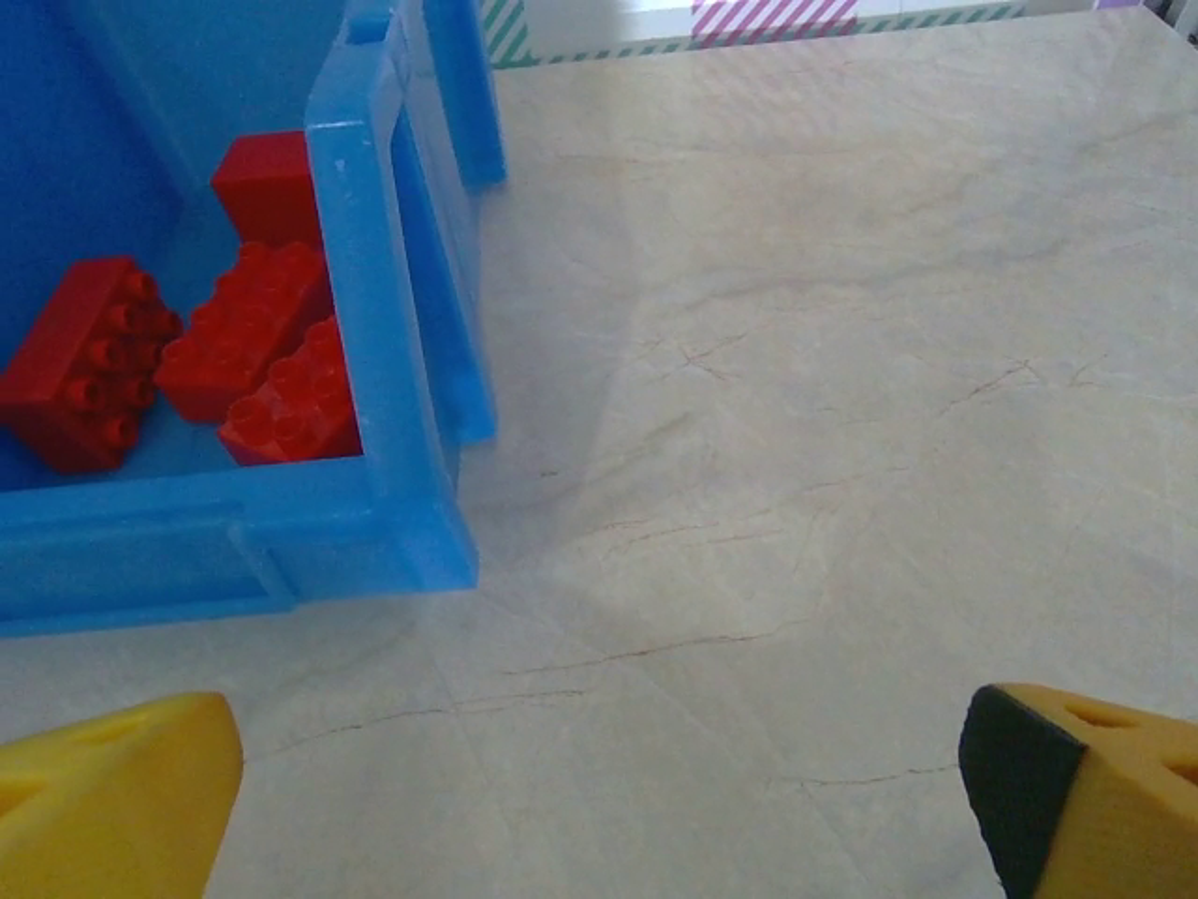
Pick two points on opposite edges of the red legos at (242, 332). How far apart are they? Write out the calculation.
Physical span ≈ 7.1 cm
Endpoints: (182, 416), (308, 244)
Span in the image = √((308 − 182)² + (416 − 244)²) = 213 px
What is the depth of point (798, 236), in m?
0.27
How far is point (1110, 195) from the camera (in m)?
0.26
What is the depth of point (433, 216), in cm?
15.6
